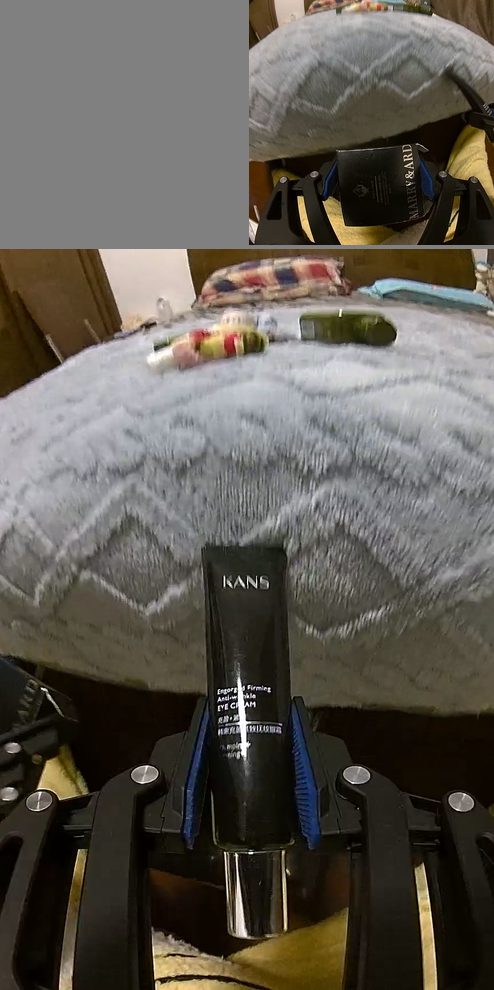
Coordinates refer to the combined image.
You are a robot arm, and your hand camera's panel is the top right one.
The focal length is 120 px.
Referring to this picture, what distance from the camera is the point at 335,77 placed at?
0.105 m

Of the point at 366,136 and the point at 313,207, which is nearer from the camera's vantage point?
the point at 313,207

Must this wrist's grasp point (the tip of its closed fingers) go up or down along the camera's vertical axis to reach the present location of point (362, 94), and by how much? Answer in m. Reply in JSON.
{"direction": "up", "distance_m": 0.063}

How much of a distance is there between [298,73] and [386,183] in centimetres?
12.7

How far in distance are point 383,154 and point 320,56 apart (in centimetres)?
10.9

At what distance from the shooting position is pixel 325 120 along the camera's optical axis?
131 millimetres

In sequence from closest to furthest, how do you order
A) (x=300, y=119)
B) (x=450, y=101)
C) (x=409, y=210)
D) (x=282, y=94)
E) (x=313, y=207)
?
1. (x=313, y=207)
2. (x=409, y=210)
3. (x=282, y=94)
4. (x=300, y=119)
5. (x=450, y=101)

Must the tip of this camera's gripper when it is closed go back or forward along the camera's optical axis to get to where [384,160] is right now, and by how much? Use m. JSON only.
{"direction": "back", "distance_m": 0.042}

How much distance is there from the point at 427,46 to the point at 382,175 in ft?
0.488

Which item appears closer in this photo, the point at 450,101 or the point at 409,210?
the point at 409,210

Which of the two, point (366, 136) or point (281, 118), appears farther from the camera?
point (366, 136)

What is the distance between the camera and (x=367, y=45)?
0.329 feet

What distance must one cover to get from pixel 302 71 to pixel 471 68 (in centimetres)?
24.3

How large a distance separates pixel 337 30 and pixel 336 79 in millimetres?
65

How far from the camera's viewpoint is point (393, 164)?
8.7 cm

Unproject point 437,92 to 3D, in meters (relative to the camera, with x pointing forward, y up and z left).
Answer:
(0.142, 0.043, -0.093)

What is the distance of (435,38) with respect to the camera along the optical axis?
10.7 cm

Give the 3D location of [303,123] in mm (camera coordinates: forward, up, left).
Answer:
(120, -1, 81)

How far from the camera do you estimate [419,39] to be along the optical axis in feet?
0.343

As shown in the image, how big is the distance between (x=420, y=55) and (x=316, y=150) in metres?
0.200

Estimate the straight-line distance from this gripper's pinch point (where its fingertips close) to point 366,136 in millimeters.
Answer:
57

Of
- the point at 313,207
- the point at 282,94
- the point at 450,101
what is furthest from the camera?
the point at 450,101

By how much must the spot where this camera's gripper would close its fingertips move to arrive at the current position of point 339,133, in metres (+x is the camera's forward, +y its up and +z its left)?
(0.025, 0.019, 0.053)

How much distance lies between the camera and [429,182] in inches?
2.56

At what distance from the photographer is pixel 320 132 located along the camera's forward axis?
14.2 cm

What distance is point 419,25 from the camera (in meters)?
0.109

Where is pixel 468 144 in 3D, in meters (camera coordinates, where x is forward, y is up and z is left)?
(0.369, -0.099, -0.422)
